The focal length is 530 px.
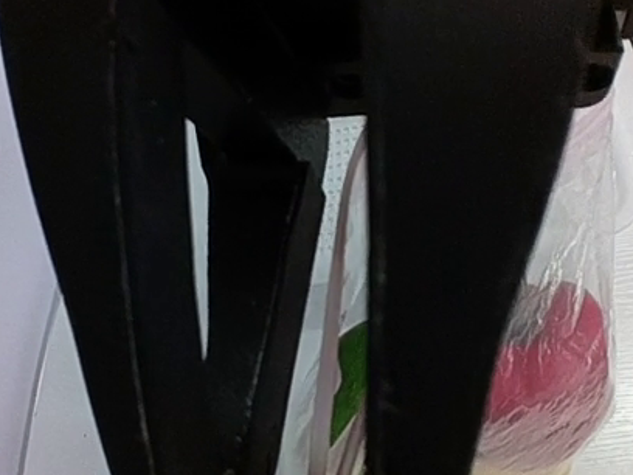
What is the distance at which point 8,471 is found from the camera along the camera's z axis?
51.7 centimetres

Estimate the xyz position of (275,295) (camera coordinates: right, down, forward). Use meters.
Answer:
(-0.006, 0.008, 0.076)

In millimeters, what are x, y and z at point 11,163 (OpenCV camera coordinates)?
(-380, -92, 579)

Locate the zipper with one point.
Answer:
(323,432)

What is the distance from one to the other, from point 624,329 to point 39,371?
63.3 cm

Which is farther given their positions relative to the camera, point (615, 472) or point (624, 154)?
point (624, 154)

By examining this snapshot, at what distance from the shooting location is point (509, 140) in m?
0.032

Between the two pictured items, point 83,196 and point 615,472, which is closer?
point 83,196

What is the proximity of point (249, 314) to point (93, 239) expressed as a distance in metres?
0.036

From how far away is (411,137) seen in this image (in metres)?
0.033

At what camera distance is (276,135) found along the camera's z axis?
3.02 inches

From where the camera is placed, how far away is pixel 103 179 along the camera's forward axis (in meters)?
0.040

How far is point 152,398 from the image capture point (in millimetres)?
44

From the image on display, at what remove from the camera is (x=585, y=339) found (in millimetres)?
181

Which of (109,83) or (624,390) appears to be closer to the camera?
(109,83)

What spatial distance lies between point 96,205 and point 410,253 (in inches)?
0.98

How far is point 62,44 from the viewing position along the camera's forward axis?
0.040m

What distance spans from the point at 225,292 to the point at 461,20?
0.056 meters
